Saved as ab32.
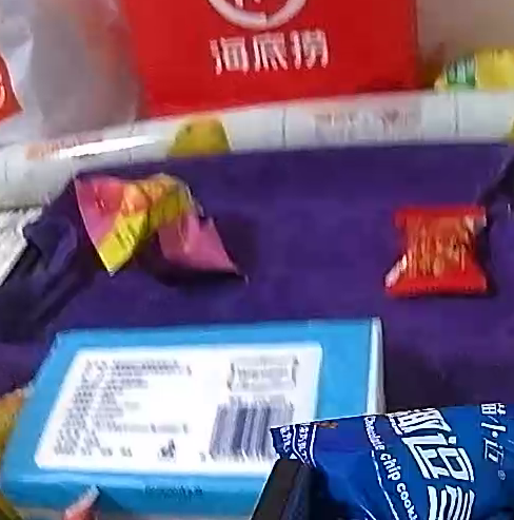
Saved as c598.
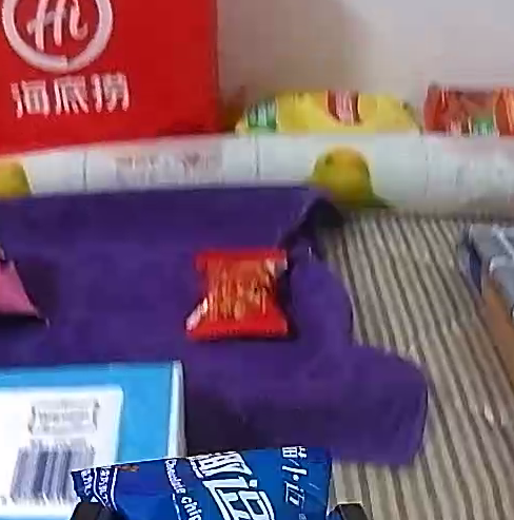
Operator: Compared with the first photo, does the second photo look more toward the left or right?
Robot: right
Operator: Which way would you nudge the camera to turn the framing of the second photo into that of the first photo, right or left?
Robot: left
